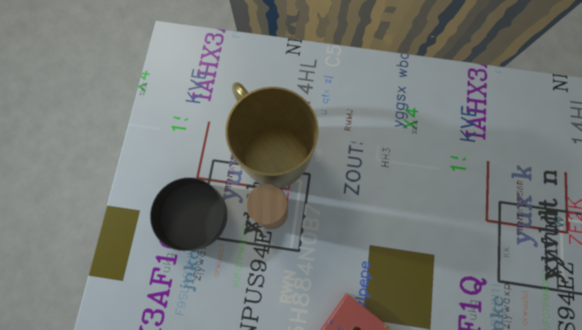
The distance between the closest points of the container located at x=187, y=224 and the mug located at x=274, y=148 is 4 cm.
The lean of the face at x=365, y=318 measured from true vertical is 90 degrees.
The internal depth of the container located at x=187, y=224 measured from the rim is 3 cm.
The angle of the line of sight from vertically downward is 13 degrees.
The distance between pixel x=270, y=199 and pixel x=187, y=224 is 13 cm.
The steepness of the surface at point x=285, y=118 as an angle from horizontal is 86 degrees.
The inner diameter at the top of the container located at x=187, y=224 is 8 cm.
